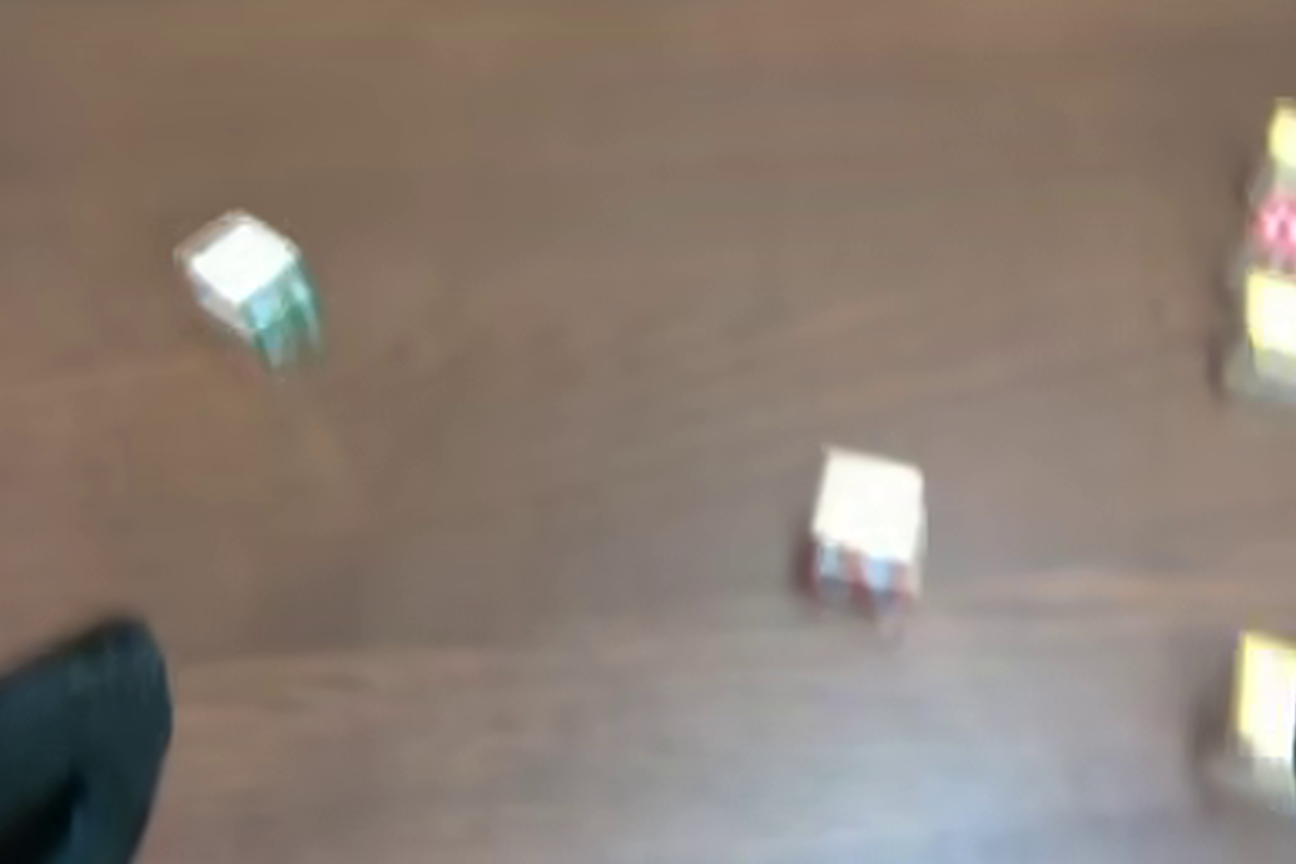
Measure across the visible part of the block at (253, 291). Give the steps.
Physical span ≈ 3.8 cm
Edge pixels: (221, 324), (296, 249)
Span in the image = sqrt((296 - 221)^2 + (324 - 249)^2) = 106 px
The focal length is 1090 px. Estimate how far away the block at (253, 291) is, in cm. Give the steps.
Distance = focal length * physical span / span in the image = 1090 * 3.8 / 106 = 39.1 cm
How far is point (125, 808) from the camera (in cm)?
8.8
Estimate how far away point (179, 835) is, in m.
0.288
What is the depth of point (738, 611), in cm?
33.5
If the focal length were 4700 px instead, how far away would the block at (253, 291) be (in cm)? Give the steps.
Distance = focal length * physical span / span in the image = 4700 * 3.8 / 106 = 168.5 cm
